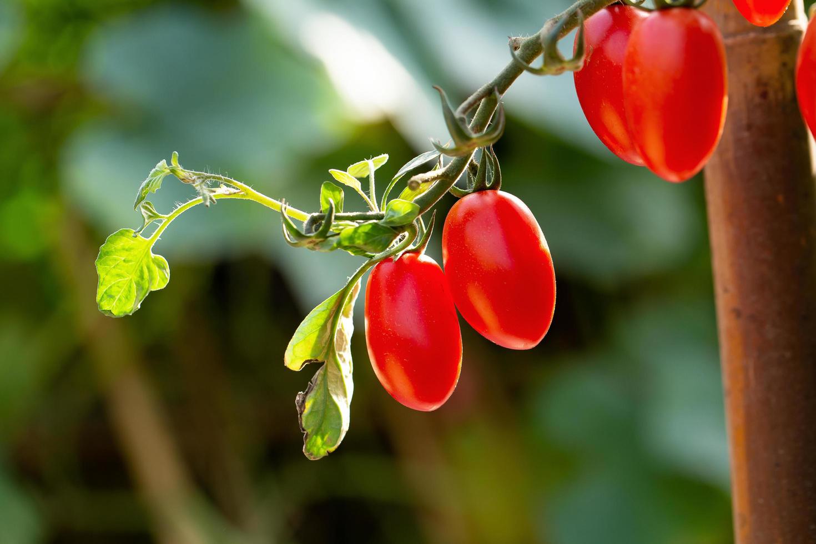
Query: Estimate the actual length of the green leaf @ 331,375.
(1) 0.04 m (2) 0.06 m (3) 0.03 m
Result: 1
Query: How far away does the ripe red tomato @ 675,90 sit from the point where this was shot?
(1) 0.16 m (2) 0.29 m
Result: 2
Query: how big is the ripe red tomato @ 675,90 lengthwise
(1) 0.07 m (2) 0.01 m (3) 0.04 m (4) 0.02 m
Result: 3
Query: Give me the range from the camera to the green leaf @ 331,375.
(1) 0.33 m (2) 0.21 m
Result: 1
